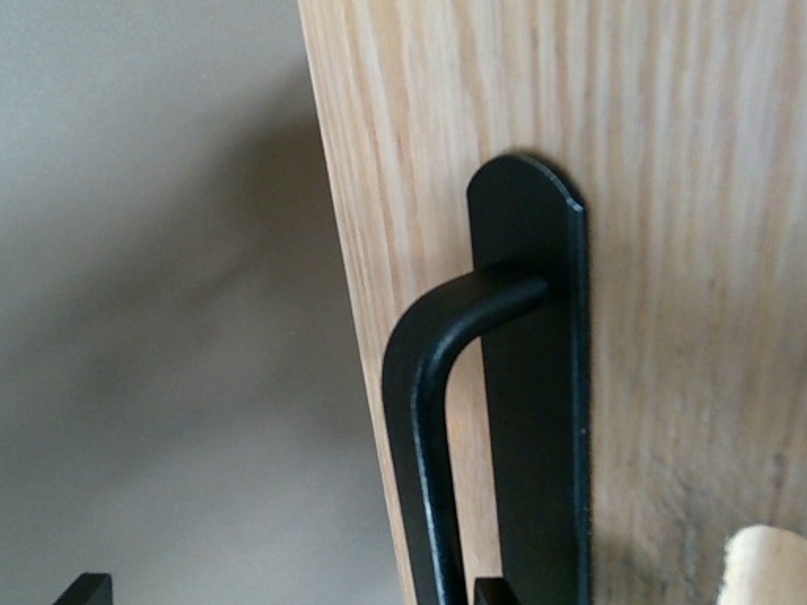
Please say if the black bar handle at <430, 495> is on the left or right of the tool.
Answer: right
